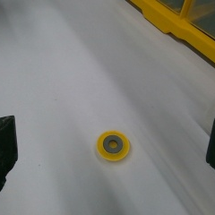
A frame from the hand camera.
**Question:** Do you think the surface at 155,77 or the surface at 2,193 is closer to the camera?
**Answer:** the surface at 2,193

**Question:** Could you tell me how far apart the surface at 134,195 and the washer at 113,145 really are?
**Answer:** about 0.045 metres

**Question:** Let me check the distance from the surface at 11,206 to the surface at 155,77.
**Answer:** about 0.194 metres

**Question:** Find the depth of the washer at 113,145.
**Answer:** about 0.181 metres

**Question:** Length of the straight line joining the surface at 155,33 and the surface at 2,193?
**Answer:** about 0.268 metres

